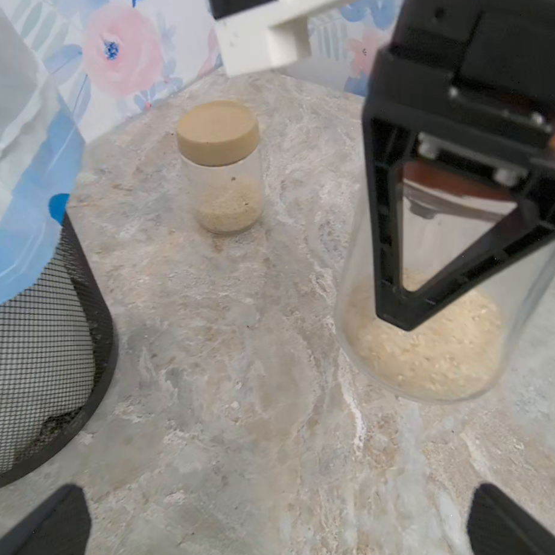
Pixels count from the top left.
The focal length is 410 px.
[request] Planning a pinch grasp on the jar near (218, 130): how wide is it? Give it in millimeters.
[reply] Best guess: 76 millimeters.
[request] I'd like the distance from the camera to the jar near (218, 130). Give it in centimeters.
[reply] That's 38.2 centimeters.
